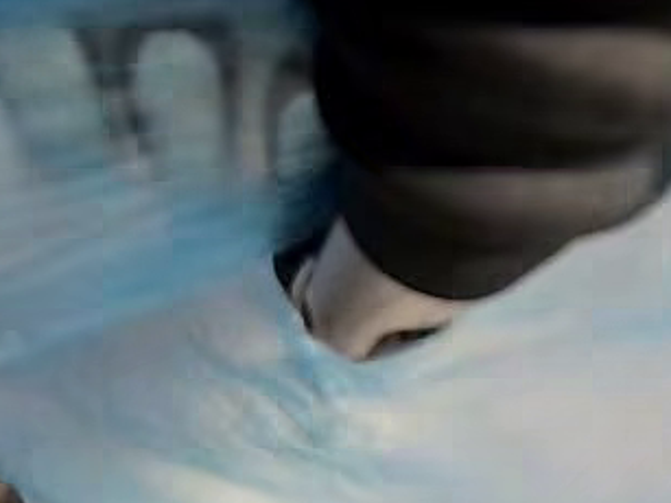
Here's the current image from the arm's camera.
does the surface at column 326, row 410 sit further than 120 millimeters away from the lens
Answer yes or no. Yes.
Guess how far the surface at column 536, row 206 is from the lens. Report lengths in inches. 2.6 inches.
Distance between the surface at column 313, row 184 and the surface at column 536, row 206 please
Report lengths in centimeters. 3.3 centimeters.
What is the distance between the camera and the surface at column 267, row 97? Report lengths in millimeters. 80 millimeters.
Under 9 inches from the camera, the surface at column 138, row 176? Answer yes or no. Yes.
